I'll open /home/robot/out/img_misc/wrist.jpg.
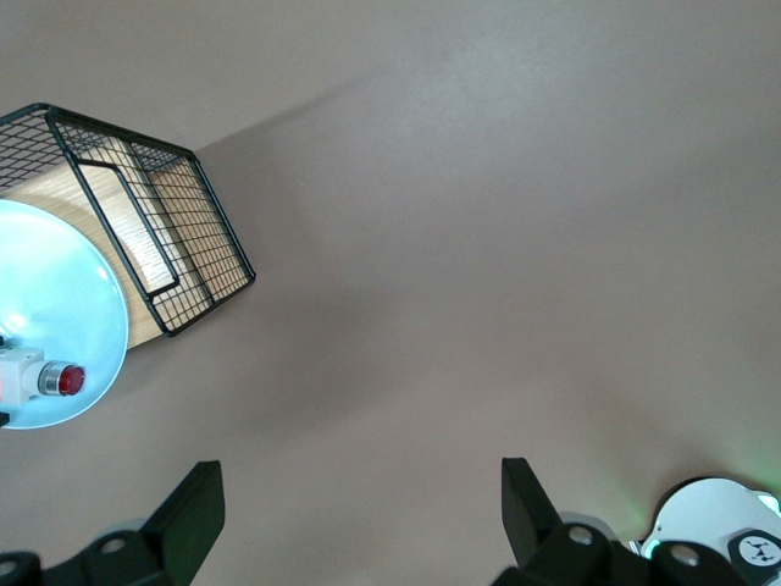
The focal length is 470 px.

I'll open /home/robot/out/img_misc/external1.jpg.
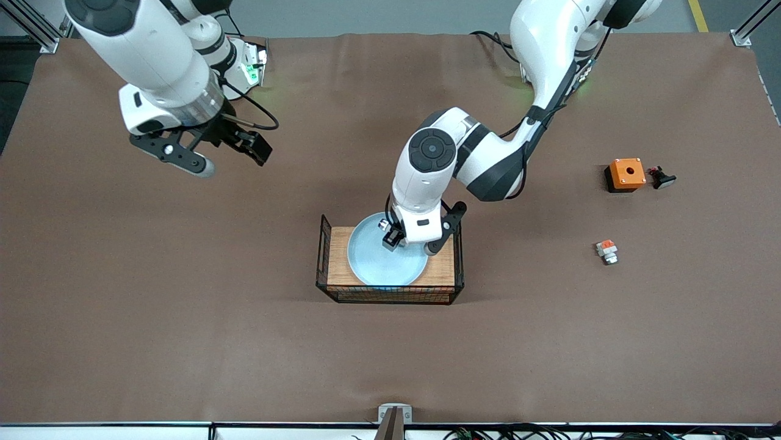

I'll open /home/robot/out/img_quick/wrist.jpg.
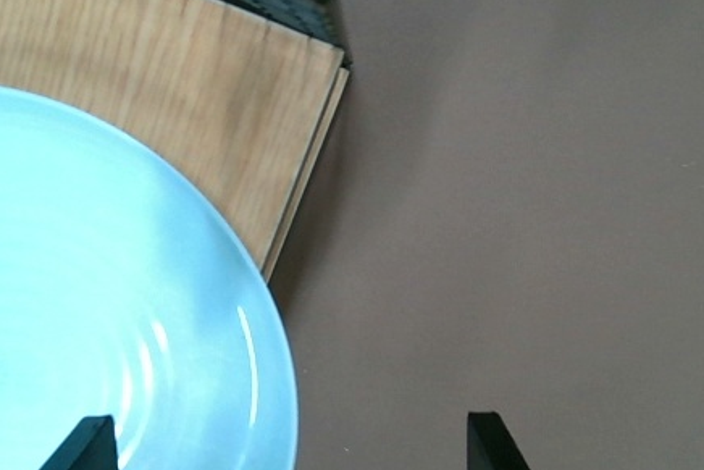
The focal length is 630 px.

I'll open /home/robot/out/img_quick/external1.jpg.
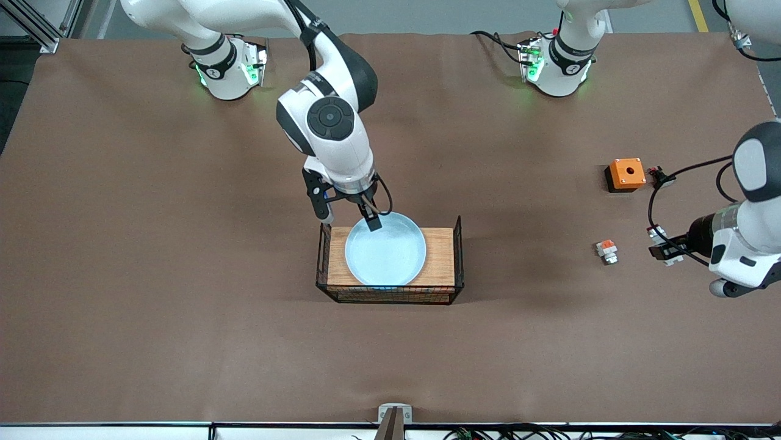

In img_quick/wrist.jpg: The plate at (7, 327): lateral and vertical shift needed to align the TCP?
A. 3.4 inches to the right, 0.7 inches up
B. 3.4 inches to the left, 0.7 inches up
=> B
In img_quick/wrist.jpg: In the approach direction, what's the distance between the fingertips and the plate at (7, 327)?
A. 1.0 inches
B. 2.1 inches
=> A
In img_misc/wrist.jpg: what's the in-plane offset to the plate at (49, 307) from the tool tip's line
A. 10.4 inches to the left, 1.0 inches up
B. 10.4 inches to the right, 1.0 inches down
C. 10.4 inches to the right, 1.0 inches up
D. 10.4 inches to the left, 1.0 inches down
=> A
